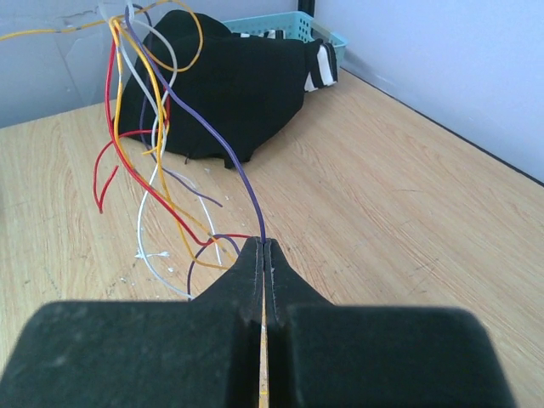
Between the point at <262, 249> and the point at <135, 121>, what's closest to the camera? Reply in plain English.
=> The point at <262, 249> is nearer.
How far apart, point to point, are the point at <135, 121> and the point at <325, 251>? Give it in mm. Reply in plain English.
=> ~364 millimeters
I'd like the distance from the camera to the point at <338, 259>. Give it in mm. Reply in plain English.
=> 384 millimeters, roughly.
At what distance from the camera does the point at <270, 226> appear? Give it in mm. Reply in plain English.
=> That's 419 millimeters.
I'd like the distance from the camera to the point at <281, 272>. Give it in mm. Reply in plain English.
=> I'd say 100 millimeters.
What is the depth value of the point at <20, 224>? Give it in mm. Reply in plain English.
=> Around 419 millimeters.
Estimate the camera's range to the point at <325, 251>. Give it in mm. Reply in plain English.
=> It's about 393 millimeters away.
